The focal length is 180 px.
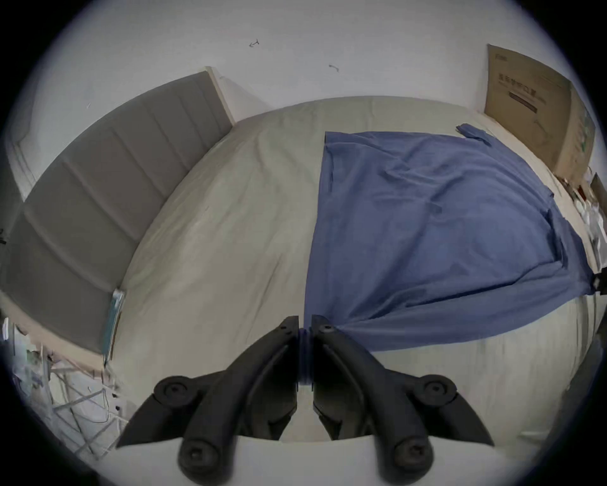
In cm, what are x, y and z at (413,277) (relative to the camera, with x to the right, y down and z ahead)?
(10.7, 3.2, 15.4)

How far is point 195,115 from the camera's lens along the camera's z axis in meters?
0.51

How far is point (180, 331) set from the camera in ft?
0.61

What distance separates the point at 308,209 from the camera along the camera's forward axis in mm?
257

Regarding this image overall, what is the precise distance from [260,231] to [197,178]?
35.1 centimetres

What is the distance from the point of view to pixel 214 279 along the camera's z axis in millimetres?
223

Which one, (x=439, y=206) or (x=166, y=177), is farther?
(x=166, y=177)

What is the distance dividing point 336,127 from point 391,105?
33.5 cm

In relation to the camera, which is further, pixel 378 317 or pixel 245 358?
pixel 378 317

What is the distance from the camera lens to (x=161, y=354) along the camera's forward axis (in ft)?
0.55

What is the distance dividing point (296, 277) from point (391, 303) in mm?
104

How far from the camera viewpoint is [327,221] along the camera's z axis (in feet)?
0.74

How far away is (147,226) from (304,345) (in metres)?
0.53

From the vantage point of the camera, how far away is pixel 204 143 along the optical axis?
587 mm

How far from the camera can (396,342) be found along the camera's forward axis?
0.12 metres

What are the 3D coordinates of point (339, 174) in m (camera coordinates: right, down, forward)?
(0.056, -0.107, 0.264)

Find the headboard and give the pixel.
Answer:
[107, 184]

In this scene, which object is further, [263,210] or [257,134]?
[257,134]
